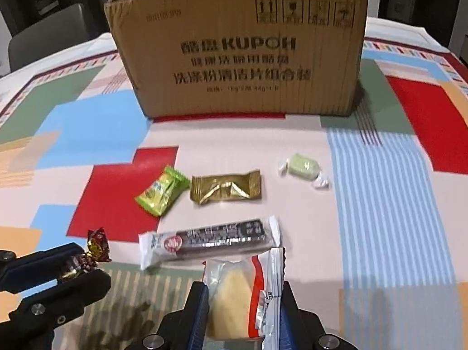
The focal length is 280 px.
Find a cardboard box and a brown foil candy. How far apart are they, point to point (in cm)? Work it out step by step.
Cardboard box: at (262, 36), depth ≈ 20.4 cm
Brown foil candy: at (221, 187), depth ≈ 22.7 cm
Difference across the image ≈ 13.5 cm
Depth difference = 22.7 − 20.4 = 2.3 cm
Distance = √(difference across the image² + depth difference²) = √(13.5² + 2.3²) = 13.7 cm
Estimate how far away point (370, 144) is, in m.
0.249
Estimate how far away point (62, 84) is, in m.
0.427
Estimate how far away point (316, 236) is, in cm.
20.4
